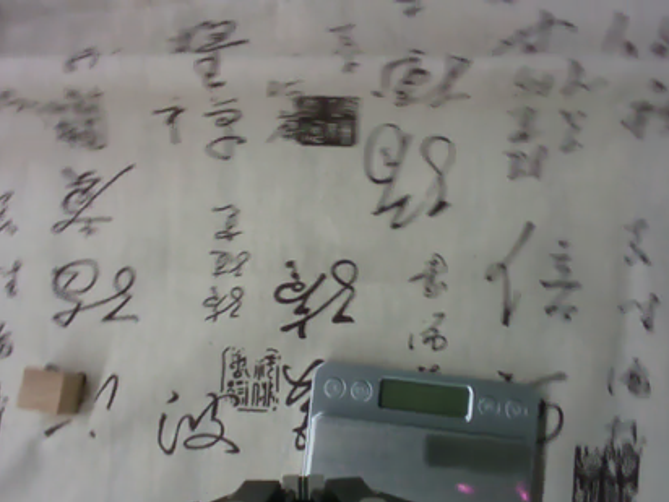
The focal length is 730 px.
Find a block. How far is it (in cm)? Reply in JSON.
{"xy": [51, 392], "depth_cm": 33.2}
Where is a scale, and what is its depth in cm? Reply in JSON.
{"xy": [426, 439], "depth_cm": 33.4}
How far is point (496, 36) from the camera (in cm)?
35.3
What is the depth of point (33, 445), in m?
0.347
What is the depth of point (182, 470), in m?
0.345
